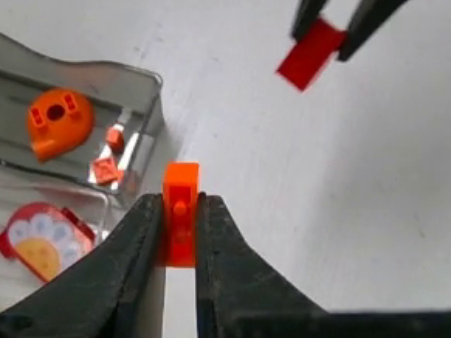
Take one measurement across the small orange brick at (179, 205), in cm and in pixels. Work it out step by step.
Physical size ≈ 2.4 cm
Edges: (175, 267), (182, 164)
Size in pixels = √((182 − 175)² + (267 − 164)²) = 103 px
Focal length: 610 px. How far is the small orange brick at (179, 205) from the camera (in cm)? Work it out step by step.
Depth = focal length × physical size ÷ size in pixels = 610 × 2.4 ÷ 103 = 14.2 cm
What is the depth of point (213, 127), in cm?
43.2
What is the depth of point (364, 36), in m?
0.24
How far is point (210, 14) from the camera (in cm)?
46.1
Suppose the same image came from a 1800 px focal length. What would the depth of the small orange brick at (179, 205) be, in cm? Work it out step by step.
Depth = focal length × physical size ÷ size in pixels = 1800 × 2.4 ÷ 103 = 41.9 cm
